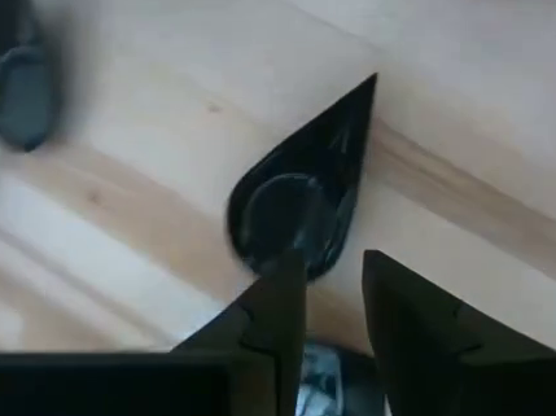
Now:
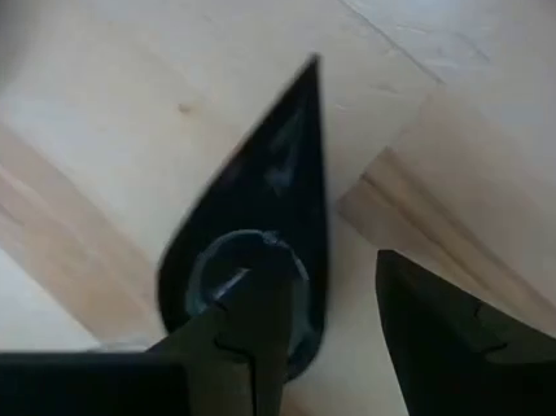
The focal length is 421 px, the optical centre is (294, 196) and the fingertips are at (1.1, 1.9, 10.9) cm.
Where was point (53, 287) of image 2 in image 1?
[155, 255]
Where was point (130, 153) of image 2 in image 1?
[184, 148]
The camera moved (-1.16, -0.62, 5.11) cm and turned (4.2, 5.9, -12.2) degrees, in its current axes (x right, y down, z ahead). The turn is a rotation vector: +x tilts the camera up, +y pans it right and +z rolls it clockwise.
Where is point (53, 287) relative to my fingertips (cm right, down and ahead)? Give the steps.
Match in image 1: (155, 255)
Lens distortion: small
Without the rotation = (155, 255) rotated by (-4.2, -5.9, 12.2) degrees = (90, 253)
Shift in x = 90 − 53 = 37 px
Pixels from centre = 90 − 294 = -204 px
Depth = (focal length × move right − pixels from centre × move ahead) ÷ shift = (421 × (-1.16) − (-204) × 5.11) ÷ 37 = (-488.36 − (-1042.44)) ÷ 37 = 554.08 ÷ 37 = 15.0 cm
Right of the camera = (x − centre x) × depth ÷ focal length = (53 − 294) × 15.0 ÷ 421 = -8.6 cm
Down from the camera = (y − centre y) × depth ÷ focal length = (287 − 196) × 15.0 ÷ 421 = 3.2 cm
Offset = (right, down, depth) − fingertips = (-8.6, 3.2, 15.0) − (1.1, 1.9, 10.9) = (-9.7, 1.3, 4.1) cm
Between the fingers? no
